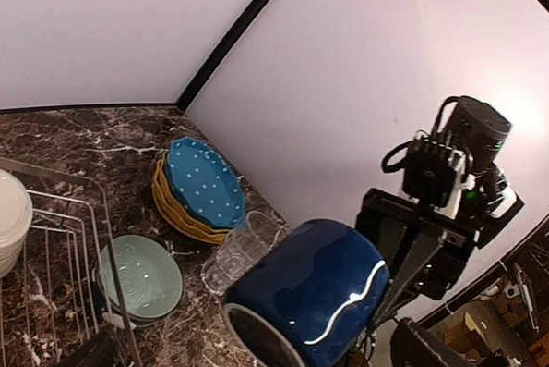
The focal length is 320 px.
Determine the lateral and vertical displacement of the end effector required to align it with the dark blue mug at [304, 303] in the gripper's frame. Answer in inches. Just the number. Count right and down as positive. (1.0, 1.5)
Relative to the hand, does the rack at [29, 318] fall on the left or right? left
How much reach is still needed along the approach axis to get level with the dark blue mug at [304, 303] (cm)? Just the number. 5.4
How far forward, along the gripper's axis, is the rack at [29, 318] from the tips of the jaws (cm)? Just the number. 12.2
